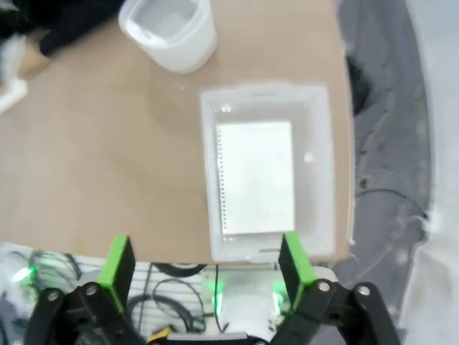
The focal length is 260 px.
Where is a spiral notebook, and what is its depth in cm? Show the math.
Location: (255, 151)
Opposite edges: (253, 123), (258, 232)
Size in the image = √((258 − 253)² + (232 − 123)²) = 109 px
Actual size ≈ 21.0 cm
Depth = focal length × actual size ÷ size in the image = 260 × 21.0 ÷ 109 = 50.1 cm
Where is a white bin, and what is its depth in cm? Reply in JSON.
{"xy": [179, 42], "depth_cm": 35.4}
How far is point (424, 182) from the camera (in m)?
1.313
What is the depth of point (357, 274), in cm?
137.4
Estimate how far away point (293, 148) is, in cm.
48.7
